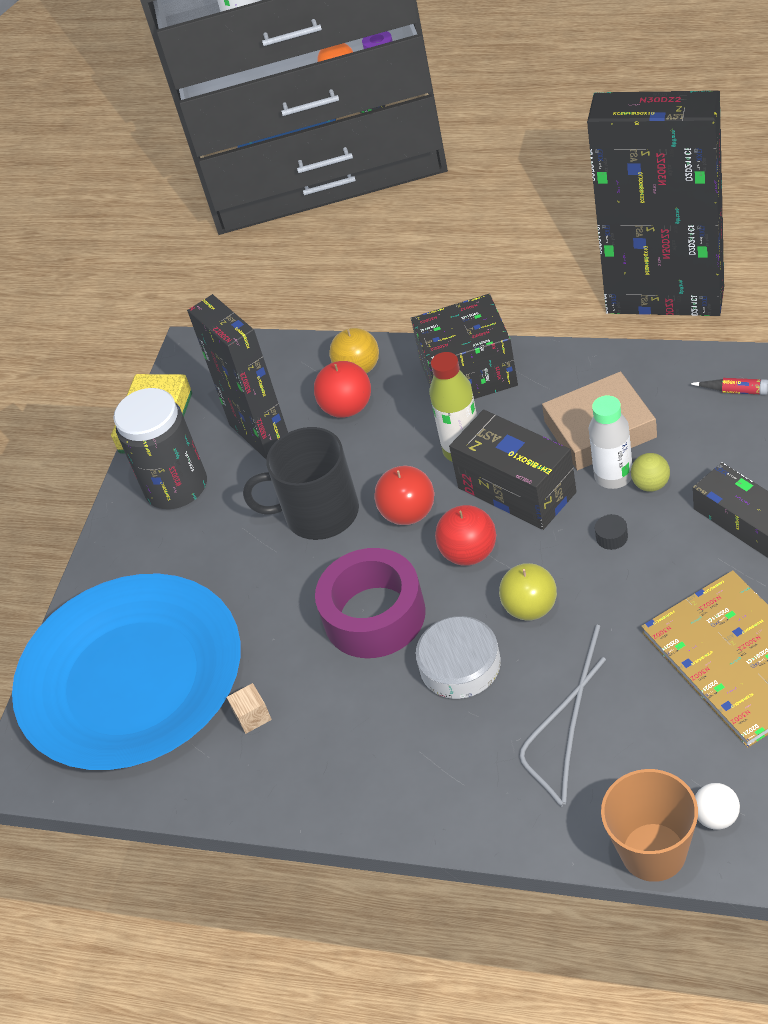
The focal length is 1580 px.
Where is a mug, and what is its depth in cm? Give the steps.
Pixel: (313, 500)
Edges: (268, 454), (356, 516)
Apparent size = sqrt((356 - 268)^2 + (516 - 454)^2) = 108 px
Physical size ≈ 12.4 cm
Distance = focal length * physical size / apparent size = 1580 * 12.4 / 108 = 181.4 cm
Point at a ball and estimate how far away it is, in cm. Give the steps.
Pixel: (650, 472)
Edges: (631, 472), (669, 472)
Apparent size = 669 - 631 = 38 px
Physical size ≈ 4.1 cm
Distance = focal length * physical size / apparent size = 1580 * 4.1 / 38 = 170.5 cm
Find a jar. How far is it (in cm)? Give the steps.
Pixel: (160, 448)
Edges: (135, 392), (185, 504)
Apparent size = sqrt((185 - 135)^2 + (504 - 392)^2) = 123 px
Physical size ≈ 14.6 cm
Distance = focal length * physical size / apparent size = 1580 * 14.6 / 123 = 187.5 cm
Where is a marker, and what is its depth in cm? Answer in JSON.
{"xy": [736, 385], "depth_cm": 181.7}
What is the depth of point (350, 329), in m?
1.938
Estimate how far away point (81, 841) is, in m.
2.668
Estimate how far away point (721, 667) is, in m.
1.582
